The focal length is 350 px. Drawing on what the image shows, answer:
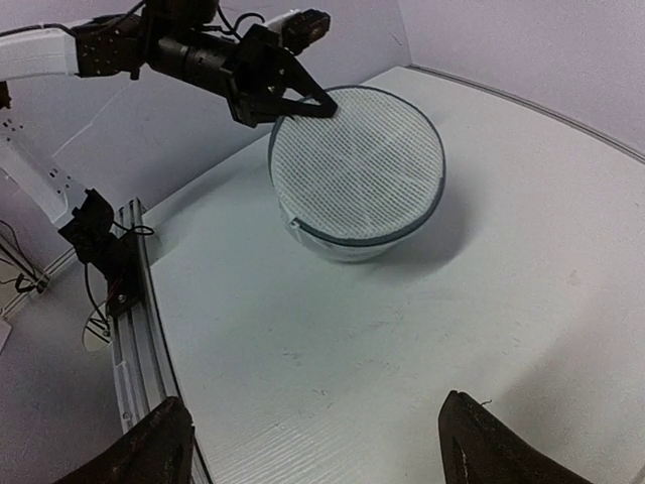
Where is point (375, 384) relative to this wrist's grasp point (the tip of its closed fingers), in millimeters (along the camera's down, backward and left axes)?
(83, -214, -56)

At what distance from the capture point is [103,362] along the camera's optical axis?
42.1 centimetres

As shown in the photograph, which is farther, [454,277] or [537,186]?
[537,186]

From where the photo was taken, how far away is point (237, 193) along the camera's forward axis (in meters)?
0.606

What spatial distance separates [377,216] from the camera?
0.982 ft

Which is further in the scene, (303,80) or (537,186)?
(537,186)

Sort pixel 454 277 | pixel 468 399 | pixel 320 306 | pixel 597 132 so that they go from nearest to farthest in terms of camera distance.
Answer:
pixel 468 399 < pixel 454 277 < pixel 320 306 < pixel 597 132

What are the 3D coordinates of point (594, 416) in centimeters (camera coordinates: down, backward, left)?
(15.2, -20.8, -24.3)

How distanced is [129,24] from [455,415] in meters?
0.409

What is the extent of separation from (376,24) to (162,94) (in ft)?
1.734

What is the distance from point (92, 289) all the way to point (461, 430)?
0.644m

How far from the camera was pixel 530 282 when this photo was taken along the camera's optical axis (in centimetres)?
31.6

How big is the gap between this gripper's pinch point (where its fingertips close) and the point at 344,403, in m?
0.236

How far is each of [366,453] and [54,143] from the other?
71.9cm

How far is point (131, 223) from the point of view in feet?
2.086

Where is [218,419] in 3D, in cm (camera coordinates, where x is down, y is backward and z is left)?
(19.0, -33.0, 10.5)

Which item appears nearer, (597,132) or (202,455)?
(202,455)

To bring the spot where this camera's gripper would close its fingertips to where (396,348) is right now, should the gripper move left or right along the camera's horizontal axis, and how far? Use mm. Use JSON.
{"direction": "right", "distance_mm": 79}

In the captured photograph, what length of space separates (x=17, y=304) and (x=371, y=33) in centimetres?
109.4

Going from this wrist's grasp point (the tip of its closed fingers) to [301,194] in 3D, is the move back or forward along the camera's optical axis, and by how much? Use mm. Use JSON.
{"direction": "forward", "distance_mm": 212}

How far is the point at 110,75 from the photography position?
29.0 cm

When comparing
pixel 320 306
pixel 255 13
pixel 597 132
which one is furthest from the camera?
pixel 255 13

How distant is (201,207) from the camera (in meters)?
0.618

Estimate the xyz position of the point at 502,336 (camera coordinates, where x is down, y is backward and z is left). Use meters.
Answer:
(0.090, -0.294, -0.180)

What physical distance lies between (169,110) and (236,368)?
0.509 metres

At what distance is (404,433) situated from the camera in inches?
10.56

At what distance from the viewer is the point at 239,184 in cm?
62.8
